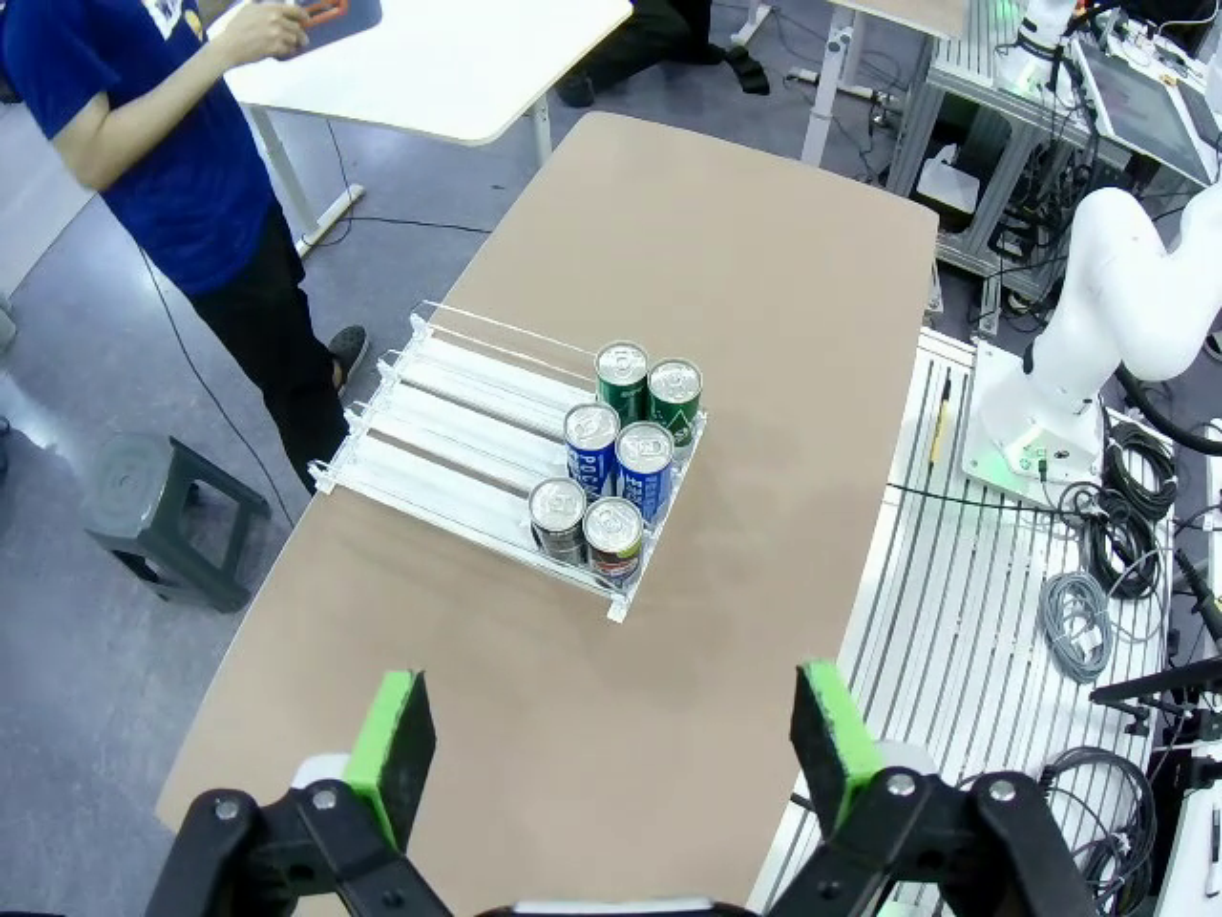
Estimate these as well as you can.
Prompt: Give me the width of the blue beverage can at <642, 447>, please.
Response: I'd put it at 44mm.

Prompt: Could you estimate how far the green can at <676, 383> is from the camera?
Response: Roughly 631mm from the viewpoint.

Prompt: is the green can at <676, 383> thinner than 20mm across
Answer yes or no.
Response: no

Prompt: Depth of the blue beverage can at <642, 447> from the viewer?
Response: About 600mm from the camera.

